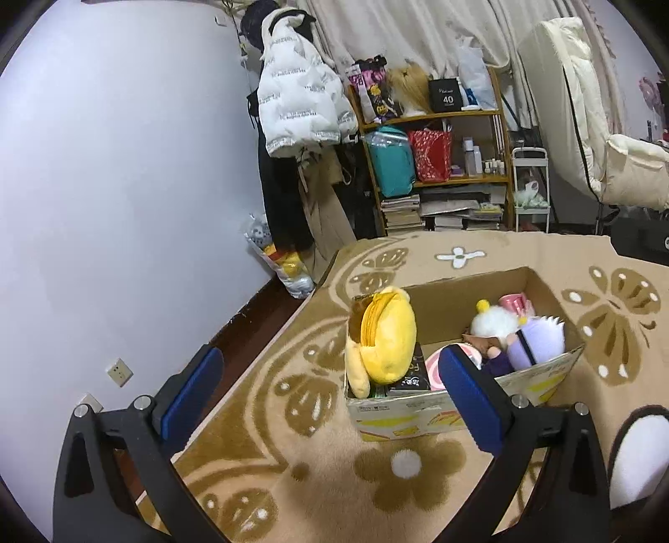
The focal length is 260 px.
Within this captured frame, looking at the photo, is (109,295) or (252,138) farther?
(252,138)

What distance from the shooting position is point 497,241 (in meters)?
0.525

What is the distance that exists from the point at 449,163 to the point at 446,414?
1152 mm

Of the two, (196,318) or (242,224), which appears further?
(242,224)

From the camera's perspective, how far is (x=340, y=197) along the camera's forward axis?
124.2 centimetres

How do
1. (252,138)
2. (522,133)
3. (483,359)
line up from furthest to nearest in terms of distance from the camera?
1. (252,138)
2. (522,133)
3. (483,359)

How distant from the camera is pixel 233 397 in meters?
0.361

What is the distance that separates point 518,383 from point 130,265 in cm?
108.9

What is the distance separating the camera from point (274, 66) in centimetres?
76.7

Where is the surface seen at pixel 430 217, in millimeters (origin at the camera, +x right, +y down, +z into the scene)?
(501, -278, 1218)

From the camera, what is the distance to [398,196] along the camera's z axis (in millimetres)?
1184

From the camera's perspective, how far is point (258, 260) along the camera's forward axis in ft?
4.419

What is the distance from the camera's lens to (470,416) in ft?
0.232

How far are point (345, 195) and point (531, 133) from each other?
3.256ft

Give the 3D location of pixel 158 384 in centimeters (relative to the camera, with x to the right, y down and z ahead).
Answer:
(-71.7, 46.6, 82.0)

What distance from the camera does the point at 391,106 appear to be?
1.016 metres

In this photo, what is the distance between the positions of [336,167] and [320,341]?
3.236 feet
